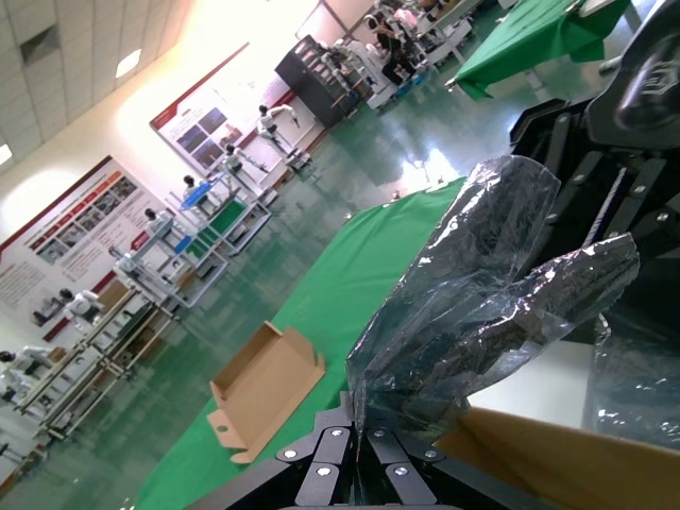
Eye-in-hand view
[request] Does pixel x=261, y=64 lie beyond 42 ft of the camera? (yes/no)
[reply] no
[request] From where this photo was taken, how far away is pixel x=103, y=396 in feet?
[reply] ~20 ft
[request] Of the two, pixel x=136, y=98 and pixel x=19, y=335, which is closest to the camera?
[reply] pixel x=19, y=335
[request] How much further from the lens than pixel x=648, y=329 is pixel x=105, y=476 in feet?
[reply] ~12 ft
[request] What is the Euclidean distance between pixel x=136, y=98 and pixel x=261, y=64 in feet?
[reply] ~8 ft
